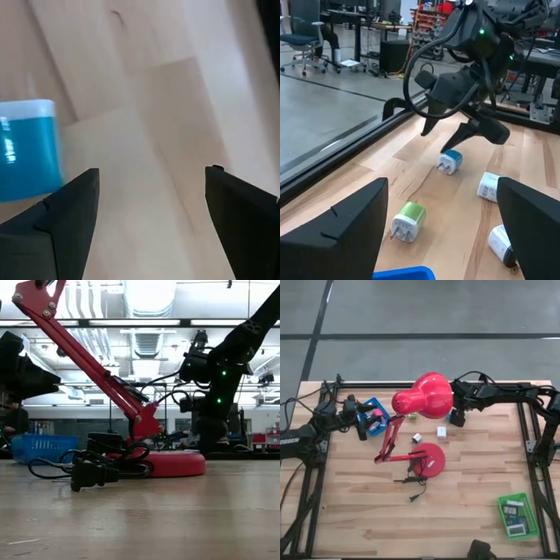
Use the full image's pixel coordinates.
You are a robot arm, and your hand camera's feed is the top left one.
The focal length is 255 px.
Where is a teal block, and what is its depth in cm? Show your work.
Position in the image: (14, 159)
Opposite edges: (9, 102), (28, 197)
Span in pixels = sqrt((28 - 9)^2 + (197 - 102)^2) = 97 px
Physical span: about 3.5 cm
Distance = focal length * physical span / span in pixels = 255 * 3.5 / 97 = 9.2 cm
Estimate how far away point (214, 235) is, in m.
0.153
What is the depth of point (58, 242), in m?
0.062
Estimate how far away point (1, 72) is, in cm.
11.5
